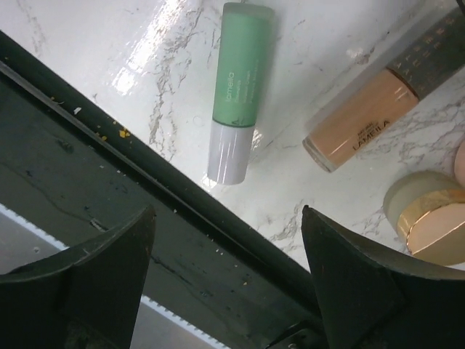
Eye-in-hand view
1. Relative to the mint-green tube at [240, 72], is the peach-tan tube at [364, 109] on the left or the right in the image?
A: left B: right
B: right
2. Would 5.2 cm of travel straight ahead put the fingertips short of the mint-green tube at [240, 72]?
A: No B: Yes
B: Yes
